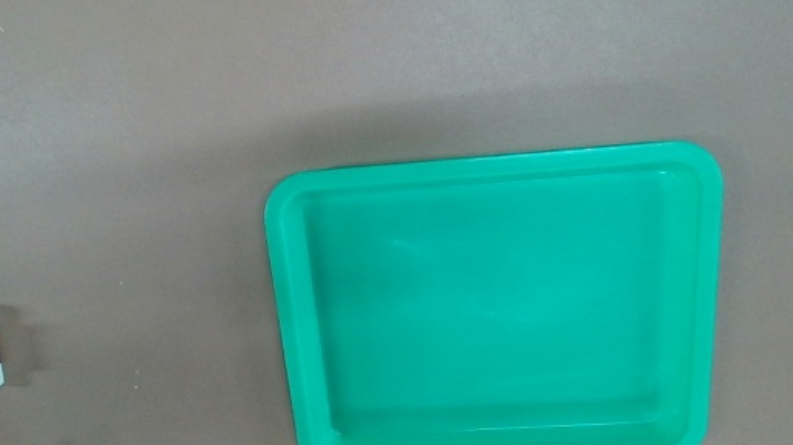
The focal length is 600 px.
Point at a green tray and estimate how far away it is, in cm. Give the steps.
Position in the image: (500, 304)
Endpoints: (280, 333), (717, 299)
Apparent size = √((717 - 280)² + (333 - 299)²) = 438 px
Real size ≈ 33.6 cm
Depth = focal length × real size / apparent size = 600 × 33.6 / 438 = 46.0 cm
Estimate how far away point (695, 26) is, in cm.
41.3
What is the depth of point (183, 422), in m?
0.54
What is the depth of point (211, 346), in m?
0.51
